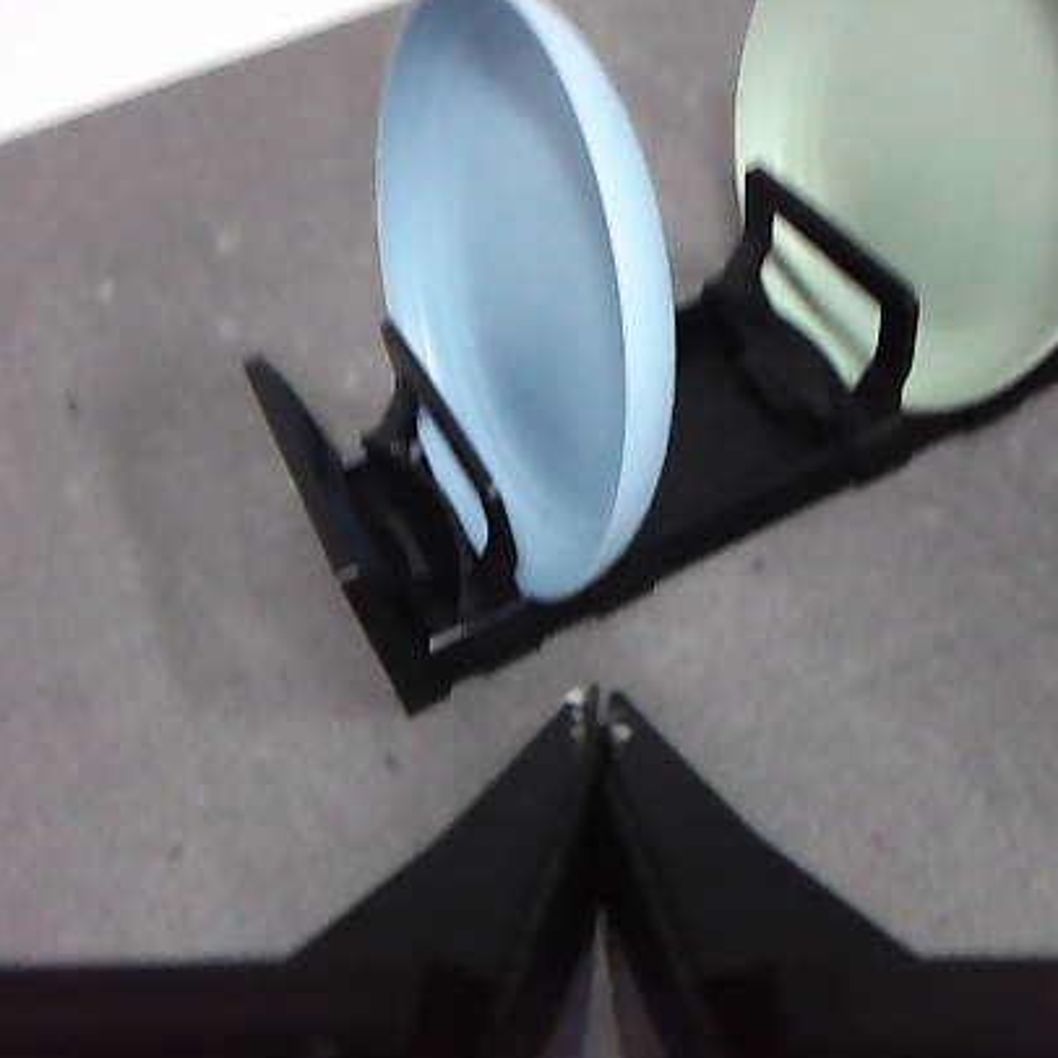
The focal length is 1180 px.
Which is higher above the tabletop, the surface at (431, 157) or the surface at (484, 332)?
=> The one that's higher is the surface at (431, 157).
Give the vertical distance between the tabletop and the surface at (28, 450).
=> Relative to the tabletop, the height of the surface at (28, 450) is 0 mm.
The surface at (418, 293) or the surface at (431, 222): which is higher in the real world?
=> The one that's higher is the surface at (431, 222).
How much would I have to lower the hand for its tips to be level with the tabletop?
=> To bring its tips level with the tabletop, the hand must descend 231 mm.
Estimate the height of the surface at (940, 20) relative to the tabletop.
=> The surface at (940, 20) is 115 mm above the tabletop.
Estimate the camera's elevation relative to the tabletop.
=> The camera is 343 mm above the tabletop.
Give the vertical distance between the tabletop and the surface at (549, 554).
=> Measured up from the tabletop, the surface at (549, 554) is at 34 mm.
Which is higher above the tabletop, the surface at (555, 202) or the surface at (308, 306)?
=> The one that's higher is the surface at (555, 202).
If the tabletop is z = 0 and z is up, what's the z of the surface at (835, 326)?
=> The surface at (835, 326) is 15 mm above the tabletop.
